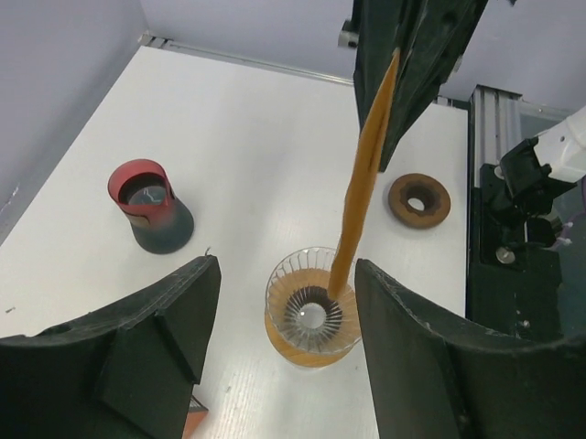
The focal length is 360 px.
Is point [495, 123] nearer to the camera than point [363, 411], or the other way round?
1) point [495, 123]
2) point [363, 411]
Answer: 2
Guess how far point [280, 421] is from the lens.
1) 3.7 in
2) 8.0 in
3) 17.5 in
Answer: 3
What depth would a depth sensor at the camera report for point [153, 170]?
1) 11.3 in
2) 18.5 in
3) 49.6 in
4) 30.3 in
Answer: 2
Seen from the camera, which is farther off, point [402, 328] or point [218, 346]?
1) point [218, 346]
2) point [402, 328]
Answer: 1
distance point [363, 411] and point [135, 380]
1) 17.6 in
2) 8.5 in
Answer: 1
Point [280, 421] to point [402, 328], how far?
1) 16.9 in
2) 8.7 in
Answer: 1
Range to point [135, 380]?
1) 6.4 in
2) 3.0 in
3) 0.6 in
4) 1.4 in
Answer: 2
